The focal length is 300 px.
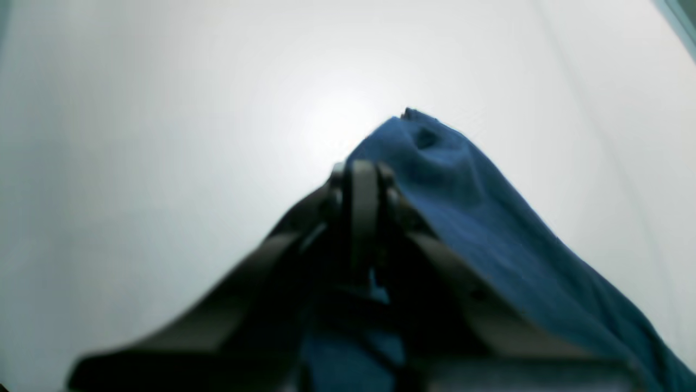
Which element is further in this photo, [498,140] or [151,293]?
[498,140]

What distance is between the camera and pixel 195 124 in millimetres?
185

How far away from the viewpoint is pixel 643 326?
0.232m

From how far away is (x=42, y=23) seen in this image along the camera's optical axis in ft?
0.560

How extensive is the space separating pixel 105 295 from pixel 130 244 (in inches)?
1.09

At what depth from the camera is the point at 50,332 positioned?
144 mm

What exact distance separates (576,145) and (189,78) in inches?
13.07

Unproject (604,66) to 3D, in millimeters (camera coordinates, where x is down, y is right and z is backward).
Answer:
(-145, 273, -317)

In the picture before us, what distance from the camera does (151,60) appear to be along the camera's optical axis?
185mm

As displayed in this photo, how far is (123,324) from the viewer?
15.3 cm

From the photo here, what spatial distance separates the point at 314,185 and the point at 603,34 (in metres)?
0.377

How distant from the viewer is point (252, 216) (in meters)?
0.184

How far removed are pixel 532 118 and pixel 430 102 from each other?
0.346 ft

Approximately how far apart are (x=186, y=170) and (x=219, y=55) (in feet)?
0.271

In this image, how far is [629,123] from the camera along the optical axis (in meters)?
0.311

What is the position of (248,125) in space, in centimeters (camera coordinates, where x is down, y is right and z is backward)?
(-4.9, -6.9, -19.5)

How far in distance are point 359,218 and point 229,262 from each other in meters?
0.108

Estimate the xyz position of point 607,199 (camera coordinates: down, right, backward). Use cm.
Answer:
(0.0, 24.0, -27.7)

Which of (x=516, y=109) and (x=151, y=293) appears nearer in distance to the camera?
(x=151, y=293)

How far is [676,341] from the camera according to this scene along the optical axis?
260 millimetres

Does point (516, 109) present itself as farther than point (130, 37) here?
Yes
